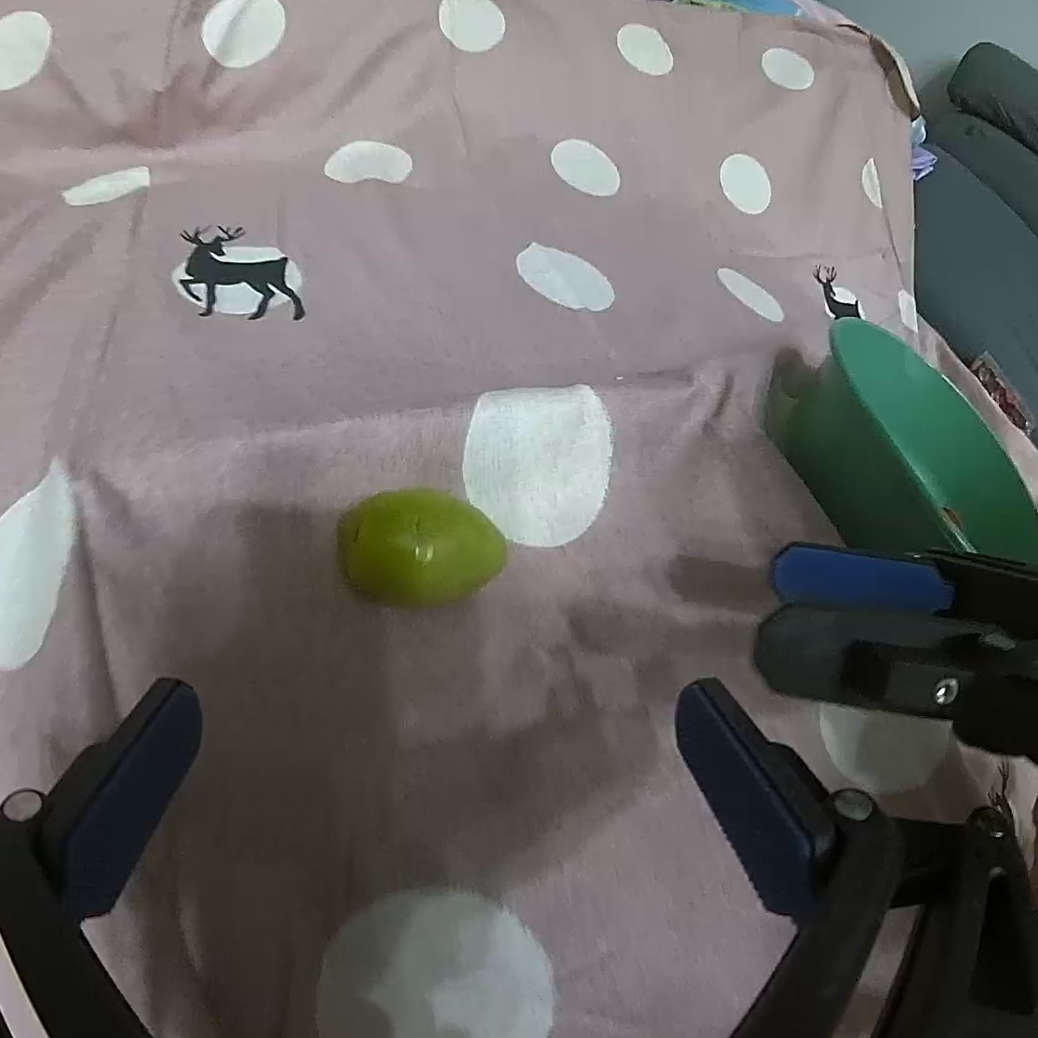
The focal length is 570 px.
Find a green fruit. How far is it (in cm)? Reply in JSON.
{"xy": [409, 545], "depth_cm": 16.3}
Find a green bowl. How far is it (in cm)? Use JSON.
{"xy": [906, 470], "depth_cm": 17.7}
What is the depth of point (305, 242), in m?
0.295
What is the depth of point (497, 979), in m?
0.119
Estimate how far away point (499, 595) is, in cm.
19.4
